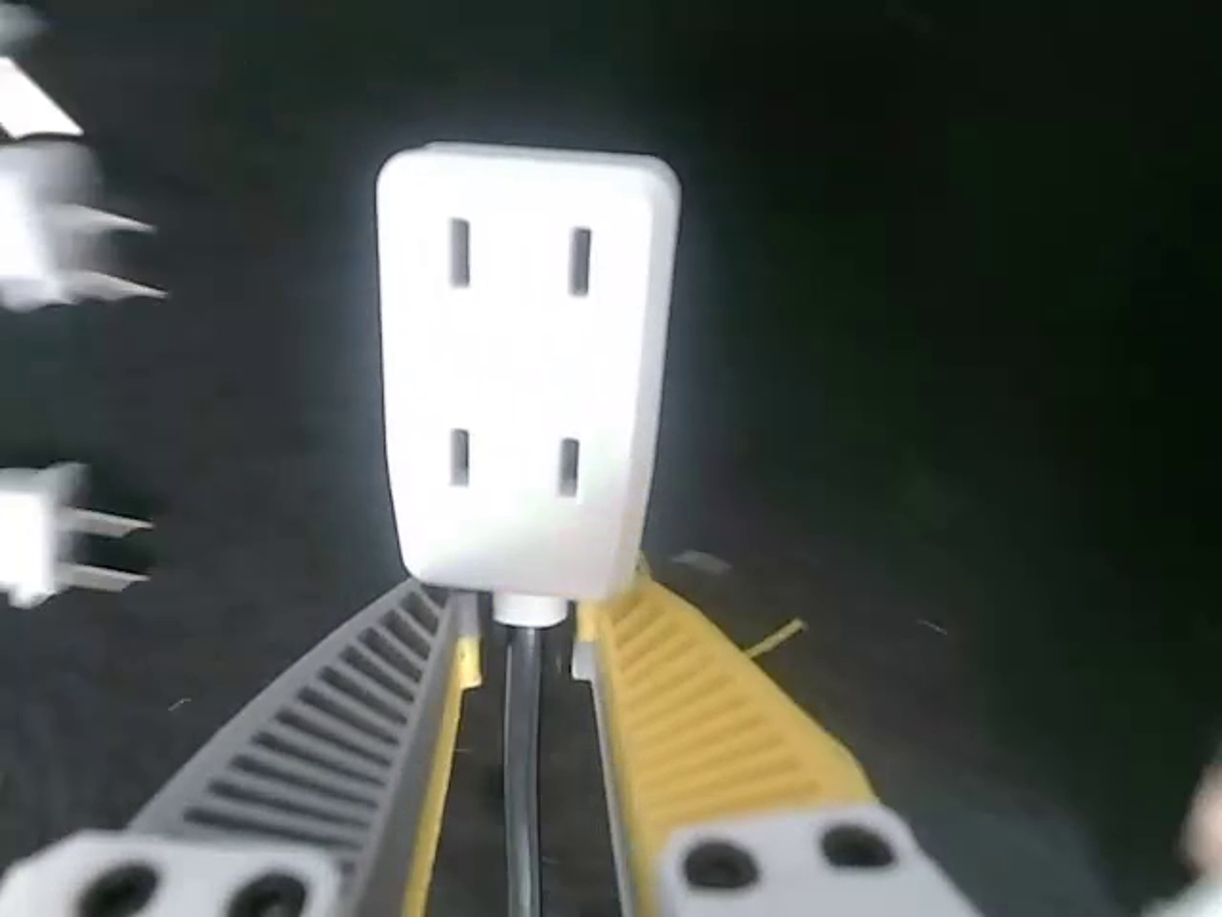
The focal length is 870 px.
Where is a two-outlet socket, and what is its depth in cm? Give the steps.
Position in the image: (526, 363)
Edge pixels: (501, 593), (531, 149)
Span in pixels = sqrt((531 - 501)^2 + (593 - 149)^2) = 445 px
Actual span ≈ 5.7 cm
Distance from the camera = focal length * actual span / span in pixels = 870 * 5.7 / 445 = 11.1 cm
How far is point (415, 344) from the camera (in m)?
0.107
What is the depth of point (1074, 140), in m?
0.120
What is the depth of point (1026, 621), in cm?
14.5
